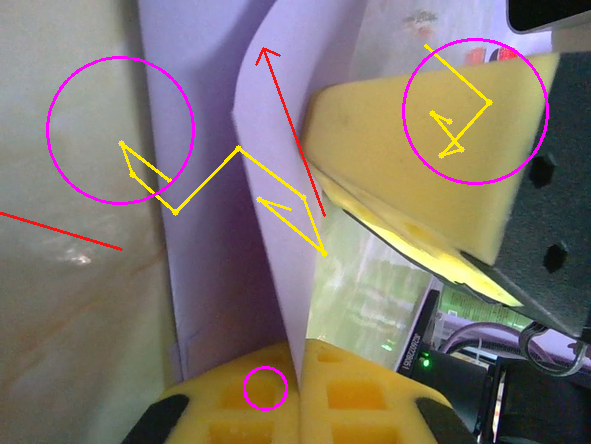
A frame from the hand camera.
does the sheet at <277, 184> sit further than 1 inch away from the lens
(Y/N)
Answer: Y
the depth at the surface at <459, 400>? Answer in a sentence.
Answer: It's about 11.8 inches away.
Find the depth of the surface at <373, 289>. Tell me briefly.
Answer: 7.2 inches, roughly.
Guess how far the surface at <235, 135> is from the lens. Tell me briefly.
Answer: Around 2.5 inches.
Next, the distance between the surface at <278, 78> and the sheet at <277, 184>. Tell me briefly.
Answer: 0.7 inches or so.
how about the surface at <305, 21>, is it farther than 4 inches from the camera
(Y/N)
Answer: N
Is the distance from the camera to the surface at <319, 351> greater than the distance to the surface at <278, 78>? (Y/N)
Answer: Y
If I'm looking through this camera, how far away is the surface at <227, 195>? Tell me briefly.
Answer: Looks like 2.7 inches.
